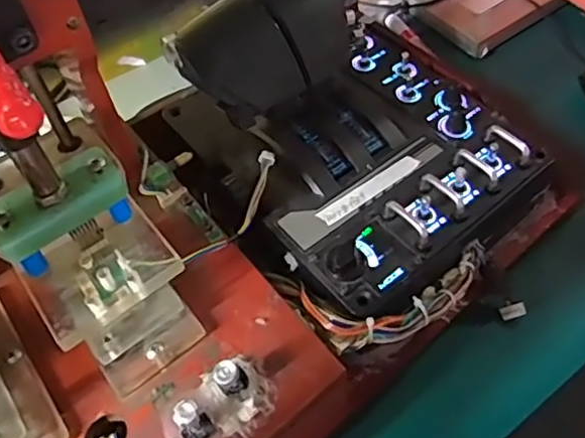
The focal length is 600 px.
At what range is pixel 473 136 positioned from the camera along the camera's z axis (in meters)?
0.40

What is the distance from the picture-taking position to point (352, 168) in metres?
0.39

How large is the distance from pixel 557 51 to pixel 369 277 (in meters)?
0.34

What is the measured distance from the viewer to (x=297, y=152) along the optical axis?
0.40 m

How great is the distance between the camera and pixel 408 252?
0.35 metres

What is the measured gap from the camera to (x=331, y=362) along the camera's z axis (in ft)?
1.04

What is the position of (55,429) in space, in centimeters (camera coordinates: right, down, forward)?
(-10.9, 9.6, 30.9)

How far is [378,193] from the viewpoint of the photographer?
0.39m

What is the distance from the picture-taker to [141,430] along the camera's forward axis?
311mm

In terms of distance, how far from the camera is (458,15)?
0.56m

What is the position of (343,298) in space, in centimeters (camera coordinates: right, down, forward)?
(3.0, 4.2, 34.3)

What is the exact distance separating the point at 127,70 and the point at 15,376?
0.32 m

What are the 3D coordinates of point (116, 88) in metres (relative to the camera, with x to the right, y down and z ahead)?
(-0.152, -0.117, 0.525)

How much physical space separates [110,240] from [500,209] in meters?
0.24

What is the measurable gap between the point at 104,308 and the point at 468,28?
1.343 ft

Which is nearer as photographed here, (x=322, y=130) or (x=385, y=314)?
(x=385, y=314)

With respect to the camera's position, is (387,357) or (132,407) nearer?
(132,407)

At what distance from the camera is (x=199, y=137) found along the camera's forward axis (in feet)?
1.44

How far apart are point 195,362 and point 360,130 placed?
18.5cm

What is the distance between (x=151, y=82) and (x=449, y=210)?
0.29 metres
